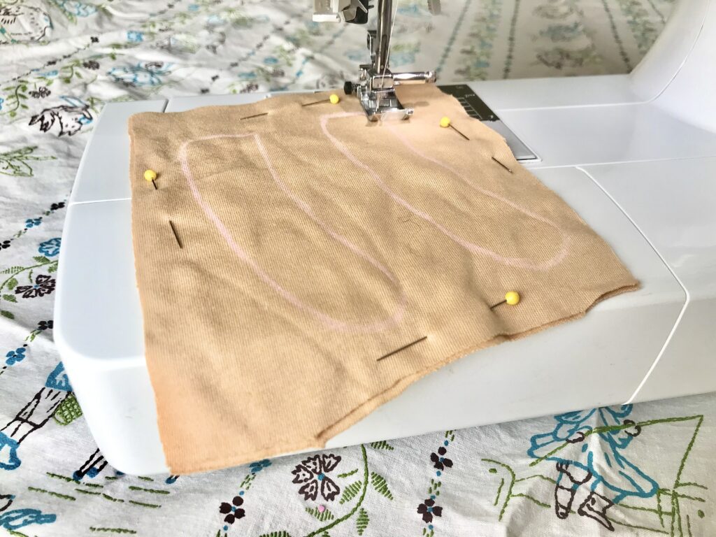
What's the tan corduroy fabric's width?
around 5.5 inches

